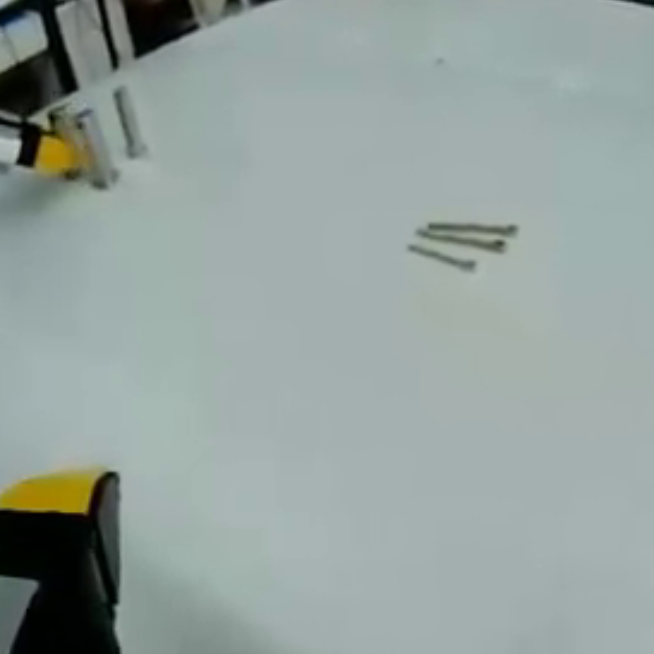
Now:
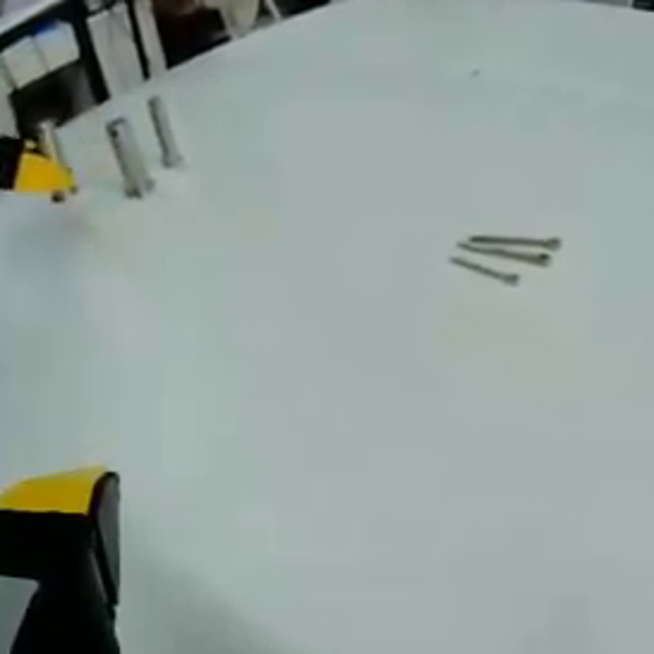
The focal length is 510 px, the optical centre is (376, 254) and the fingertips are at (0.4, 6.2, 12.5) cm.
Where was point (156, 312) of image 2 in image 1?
[127, 302]
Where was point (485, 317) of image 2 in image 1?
[453, 307]
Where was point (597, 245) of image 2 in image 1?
[564, 234]
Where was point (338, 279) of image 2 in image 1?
[302, 267]
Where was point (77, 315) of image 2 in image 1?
[51, 305]
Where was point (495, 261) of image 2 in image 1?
[453, 247]
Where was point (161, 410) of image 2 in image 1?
[136, 401]
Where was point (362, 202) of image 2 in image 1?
[326, 191]
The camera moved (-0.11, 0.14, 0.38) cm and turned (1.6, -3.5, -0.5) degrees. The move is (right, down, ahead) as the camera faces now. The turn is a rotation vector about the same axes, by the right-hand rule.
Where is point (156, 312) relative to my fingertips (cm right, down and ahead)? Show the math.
Match in image 1: (127, 302)
Lens distortion: too large to triangulate
Estimated depth ≈ 26.8 cm
Right of the camera ≈ -12.4 cm
Down from the camera ≈ 3.3 cm
From the fingertips = (right, down, depth) − fingertips = (-12.4, 3.3, 26.8) − (0.4, 6.2, 12.5) = (-12.8, -2.9, 14.3) cm
Is that point where the fingertips would close? no
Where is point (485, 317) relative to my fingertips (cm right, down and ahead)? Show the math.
Match in image 1: (453, 307)
Lens distortion: small
Corrected for the turn = (453, 307) rotated by (-1.6, 3.5, 0.5) degrees = (485, 323)
Shift in y = 323 − 317 = 6 px, too small to triangulate
Estimated depth ≈ 24.3 cm
Right of the camera = (x − centre x) × depth ÷ focal length = (485 − 376) × 24.3 ÷ 510 = 5.2 cm
Down from the camera = (y − centre y) × depth ÷ focal length = (317 − 254) × 24.3 ÷ 510 = 3.0 cm
From the fingertips = (right, down, depth) − fingertips = (5.2, 3.0, 24.3) − (0.4, 6.2, 12.5) = (4.8, -3.2, 11.8) cm
Is that point where the fingertips would close? no
